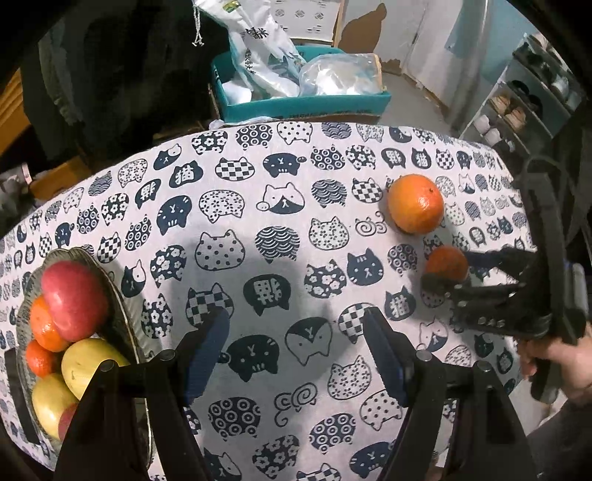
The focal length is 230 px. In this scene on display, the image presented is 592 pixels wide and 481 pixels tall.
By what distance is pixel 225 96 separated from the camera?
303 mm

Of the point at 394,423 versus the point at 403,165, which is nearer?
the point at 394,423

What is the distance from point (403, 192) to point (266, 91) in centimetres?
33.8

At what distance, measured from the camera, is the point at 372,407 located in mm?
154

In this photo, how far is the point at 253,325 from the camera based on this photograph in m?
0.163

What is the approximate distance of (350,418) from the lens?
0.148 m

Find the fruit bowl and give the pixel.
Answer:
[123, 326]

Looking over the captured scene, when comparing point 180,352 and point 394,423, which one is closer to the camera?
point 180,352

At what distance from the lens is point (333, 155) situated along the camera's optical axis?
251 millimetres

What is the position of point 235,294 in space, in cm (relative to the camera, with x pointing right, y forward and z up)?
(-4.5, 16.8, -3.4)

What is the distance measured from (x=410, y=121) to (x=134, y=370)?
1.343 meters

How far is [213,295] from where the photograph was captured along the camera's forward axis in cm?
16.2

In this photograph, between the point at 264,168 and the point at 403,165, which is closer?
the point at 264,168

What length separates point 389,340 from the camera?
0.277 feet

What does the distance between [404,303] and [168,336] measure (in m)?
0.217

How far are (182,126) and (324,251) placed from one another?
63.6cm

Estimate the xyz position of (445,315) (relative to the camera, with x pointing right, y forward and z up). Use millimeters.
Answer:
(167, 204, -73)

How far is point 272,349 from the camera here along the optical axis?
15.8 centimetres
